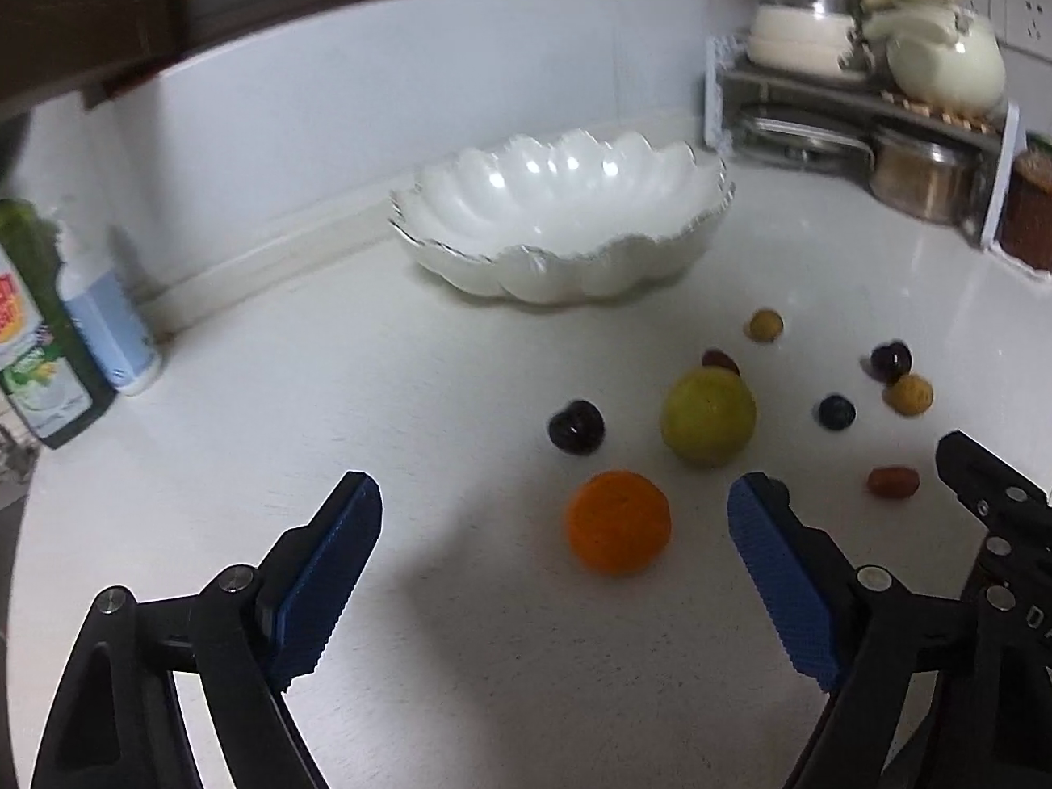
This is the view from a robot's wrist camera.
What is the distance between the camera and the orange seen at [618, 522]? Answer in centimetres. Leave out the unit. 18.9
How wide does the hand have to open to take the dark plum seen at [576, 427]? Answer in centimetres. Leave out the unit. 2.9
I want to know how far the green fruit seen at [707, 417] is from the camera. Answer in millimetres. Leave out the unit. 222
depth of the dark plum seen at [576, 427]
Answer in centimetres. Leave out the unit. 24.7
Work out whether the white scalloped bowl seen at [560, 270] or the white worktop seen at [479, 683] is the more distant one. white scalloped bowl
